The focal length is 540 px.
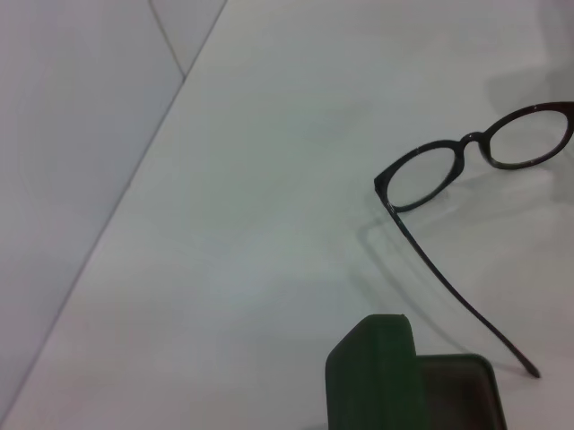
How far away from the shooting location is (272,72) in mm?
525

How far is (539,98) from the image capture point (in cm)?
42.8

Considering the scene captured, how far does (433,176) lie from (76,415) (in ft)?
0.968

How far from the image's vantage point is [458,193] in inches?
15.34

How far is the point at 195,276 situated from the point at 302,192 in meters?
0.105

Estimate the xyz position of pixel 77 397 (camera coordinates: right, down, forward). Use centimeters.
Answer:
(-13.4, 11.8, 36.2)

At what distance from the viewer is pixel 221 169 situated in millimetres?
460

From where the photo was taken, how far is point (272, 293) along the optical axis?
1.228 ft

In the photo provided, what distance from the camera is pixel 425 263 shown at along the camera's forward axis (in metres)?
0.361

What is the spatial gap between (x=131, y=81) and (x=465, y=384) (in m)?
0.348

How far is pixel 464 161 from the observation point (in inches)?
14.52

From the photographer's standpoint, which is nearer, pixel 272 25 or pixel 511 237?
pixel 511 237

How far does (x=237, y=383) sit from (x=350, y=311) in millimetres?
85

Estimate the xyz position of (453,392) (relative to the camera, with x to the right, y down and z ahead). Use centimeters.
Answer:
(9.1, 9.3, 29.0)

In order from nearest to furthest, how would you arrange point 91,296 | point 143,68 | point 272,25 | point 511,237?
point 511,237 → point 91,296 → point 143,68 → point 272,25

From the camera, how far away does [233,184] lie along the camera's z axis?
0.446 m

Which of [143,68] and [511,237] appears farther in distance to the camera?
[143,68]

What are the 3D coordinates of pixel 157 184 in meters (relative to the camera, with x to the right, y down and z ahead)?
(-0.105, -0.028, 0.465)

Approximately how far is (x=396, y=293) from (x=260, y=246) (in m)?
0.106

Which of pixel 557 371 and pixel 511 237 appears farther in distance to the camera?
pixel 511 237

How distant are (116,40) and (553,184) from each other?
34.6cm

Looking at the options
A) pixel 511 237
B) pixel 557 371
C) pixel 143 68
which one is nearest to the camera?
pixel 557 371

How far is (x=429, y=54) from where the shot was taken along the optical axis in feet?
1.610
